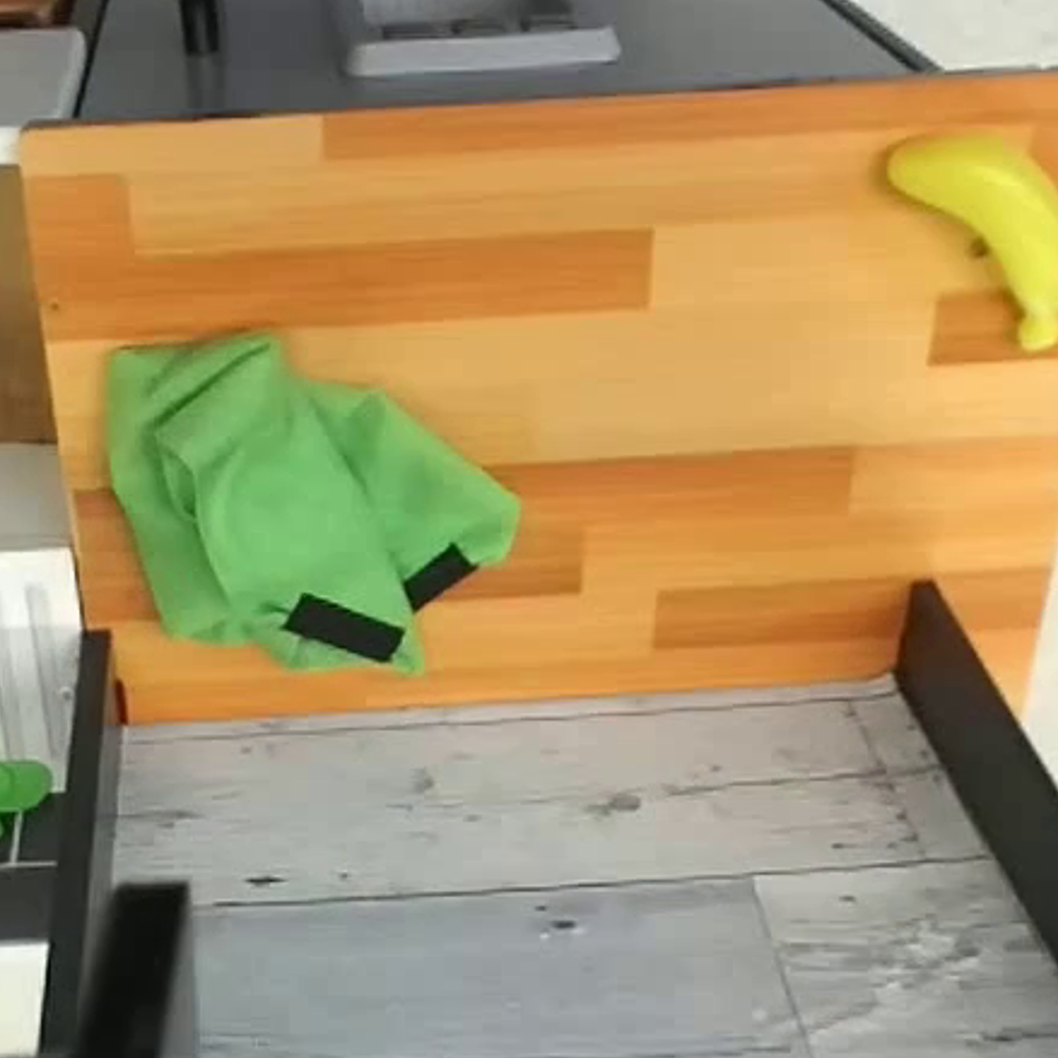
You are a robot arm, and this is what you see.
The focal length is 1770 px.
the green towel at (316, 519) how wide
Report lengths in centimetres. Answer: Around 14.5 centimetres, I'd say.
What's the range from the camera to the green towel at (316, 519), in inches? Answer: Depth: 25.1 inches.
